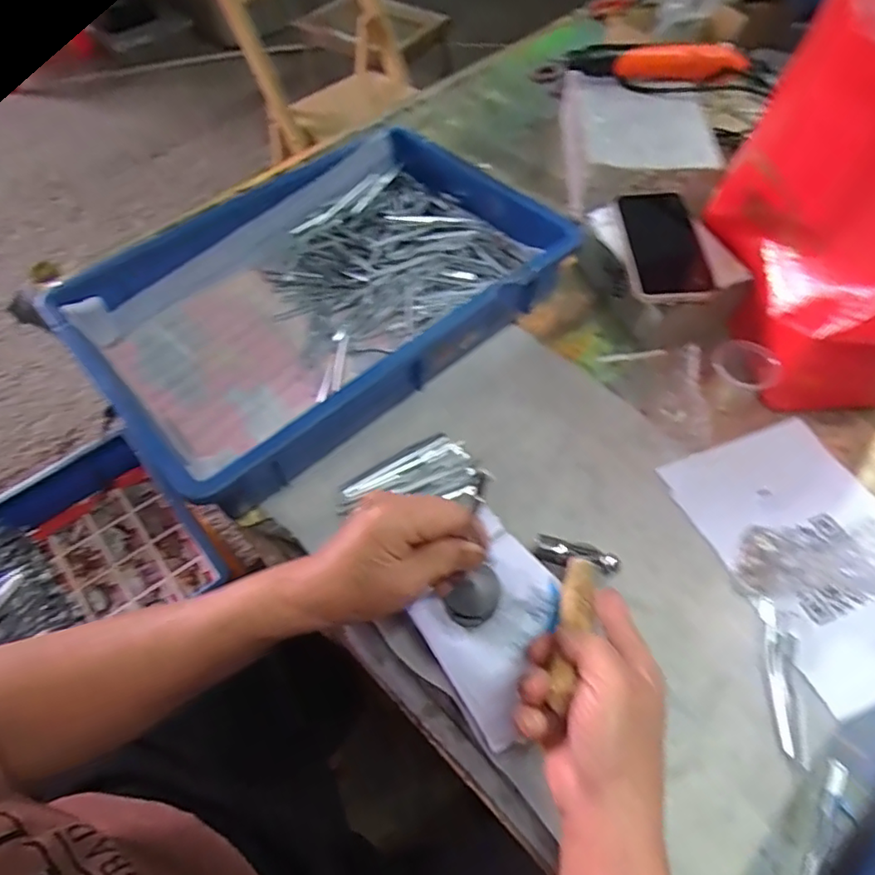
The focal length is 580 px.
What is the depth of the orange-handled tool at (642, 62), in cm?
67.9
